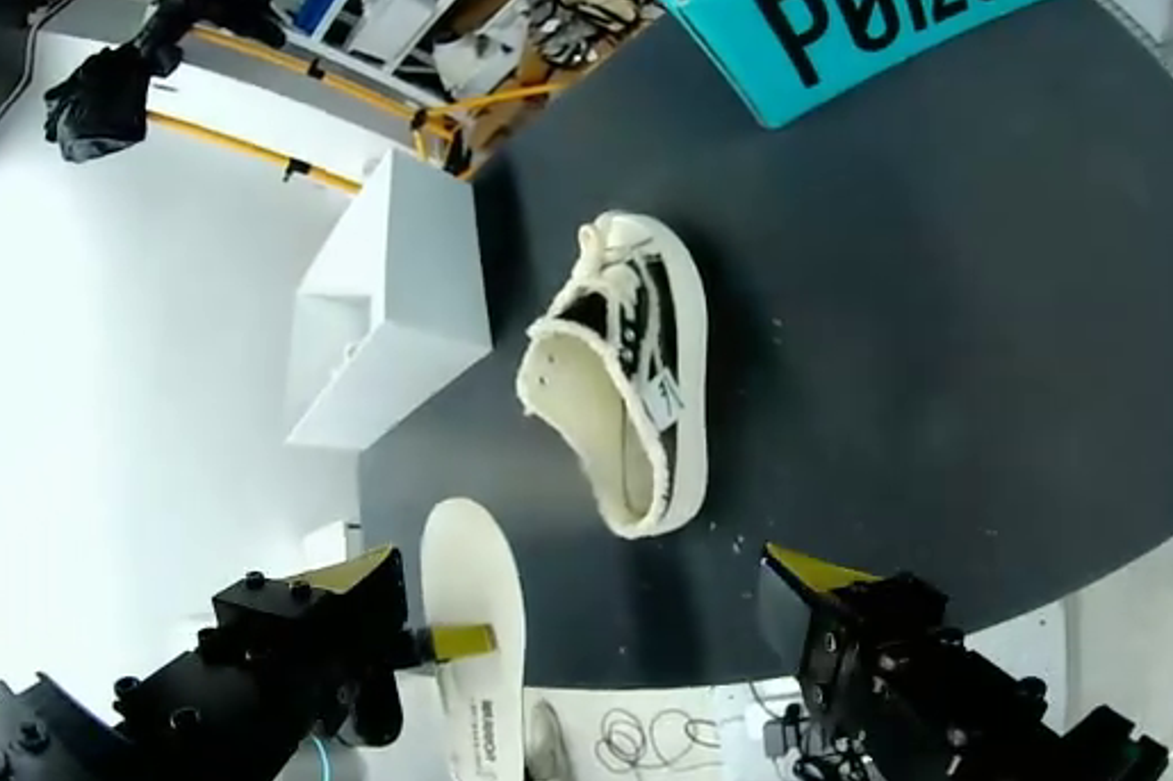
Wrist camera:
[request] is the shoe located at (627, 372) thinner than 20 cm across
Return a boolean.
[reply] True
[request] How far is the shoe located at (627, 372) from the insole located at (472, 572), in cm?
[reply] Best guess: 17.6 cm.
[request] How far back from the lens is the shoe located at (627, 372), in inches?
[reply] Looks like 11.8 in.
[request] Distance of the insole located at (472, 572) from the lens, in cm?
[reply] It's roughly 31.5 cm from the lens.
